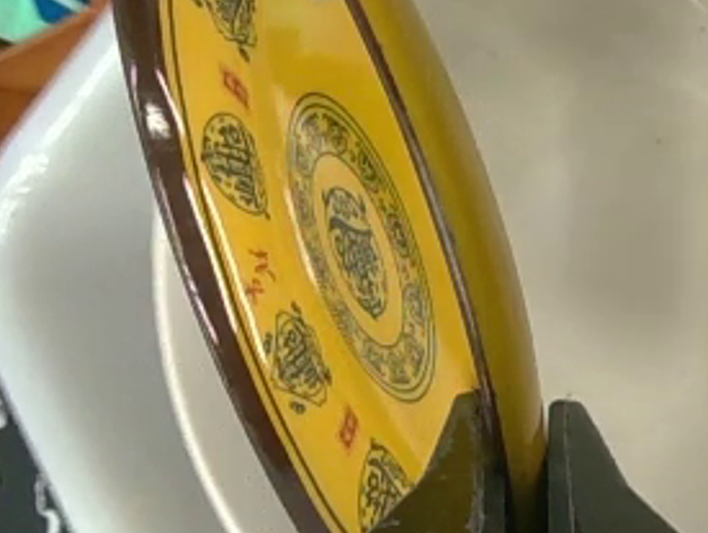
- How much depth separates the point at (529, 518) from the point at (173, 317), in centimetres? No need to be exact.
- Compared with the point at (529, 518), the point at (173, 317) is farther from the lens by 17 cm.
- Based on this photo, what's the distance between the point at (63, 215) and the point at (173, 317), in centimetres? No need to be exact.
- The point at (63, 215) and the point at (173, 317) are 5 cm apart.
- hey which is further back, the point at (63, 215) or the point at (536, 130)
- Between the point at (536, 130) and the point at (63, 215), the one that lies farther from the camera is the point at (63, 215).
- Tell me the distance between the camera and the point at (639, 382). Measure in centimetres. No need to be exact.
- Measured from the camera, the point at (639, 382) is 24 cm away.
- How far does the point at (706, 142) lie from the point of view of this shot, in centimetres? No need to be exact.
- Seen from the camera, the point at (706, 142) lies at a depth of 21 cm.
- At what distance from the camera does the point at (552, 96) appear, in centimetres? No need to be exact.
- The distance from the camera to the point at (552, 96) comes out to 24 cm.
